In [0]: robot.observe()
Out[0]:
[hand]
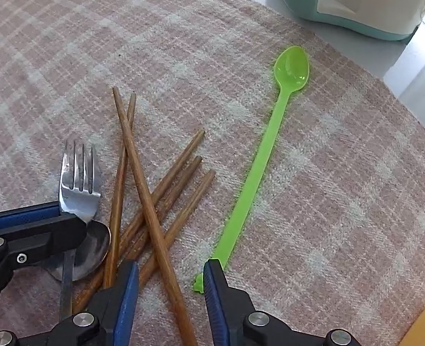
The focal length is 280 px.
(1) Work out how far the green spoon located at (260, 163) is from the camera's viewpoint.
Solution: 153mm
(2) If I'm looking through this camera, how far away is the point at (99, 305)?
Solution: 79mm
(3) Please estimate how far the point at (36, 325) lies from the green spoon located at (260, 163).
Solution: 165mm
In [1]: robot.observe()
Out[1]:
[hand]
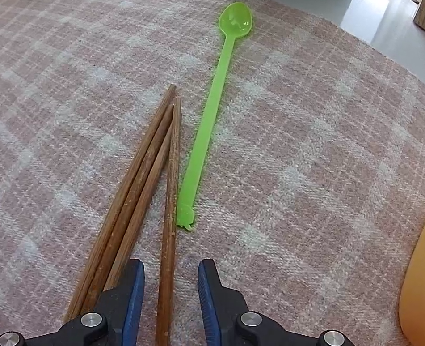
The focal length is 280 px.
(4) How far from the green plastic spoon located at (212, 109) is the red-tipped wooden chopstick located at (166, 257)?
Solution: 83mm
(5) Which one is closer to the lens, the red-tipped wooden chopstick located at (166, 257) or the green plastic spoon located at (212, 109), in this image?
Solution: the red-tipped wooden chopstick
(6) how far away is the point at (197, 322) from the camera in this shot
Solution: 115mm
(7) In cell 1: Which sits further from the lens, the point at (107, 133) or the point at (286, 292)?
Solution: the point at (107, 133)
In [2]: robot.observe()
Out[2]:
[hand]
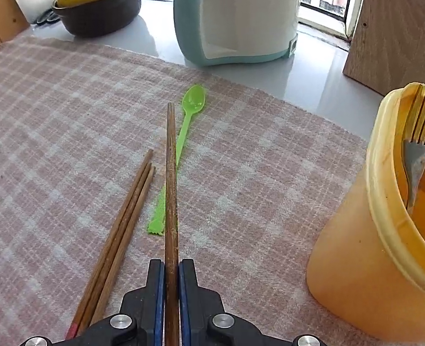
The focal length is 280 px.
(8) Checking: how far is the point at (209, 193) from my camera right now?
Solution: 240mm
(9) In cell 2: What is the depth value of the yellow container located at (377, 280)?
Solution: 101mm
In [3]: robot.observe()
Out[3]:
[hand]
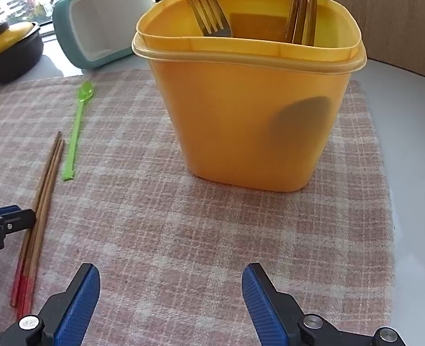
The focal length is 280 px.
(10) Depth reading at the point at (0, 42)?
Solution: 384mm
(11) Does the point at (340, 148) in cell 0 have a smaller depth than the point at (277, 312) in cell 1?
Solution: nope
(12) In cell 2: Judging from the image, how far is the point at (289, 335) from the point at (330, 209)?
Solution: 114mm
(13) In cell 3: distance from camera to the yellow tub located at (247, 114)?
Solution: 163mm
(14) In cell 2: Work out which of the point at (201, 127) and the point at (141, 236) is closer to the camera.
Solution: the point at (141, 236)
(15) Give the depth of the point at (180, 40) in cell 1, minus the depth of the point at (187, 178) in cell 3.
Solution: -68mm
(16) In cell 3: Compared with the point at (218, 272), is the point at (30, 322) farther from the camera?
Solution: nope
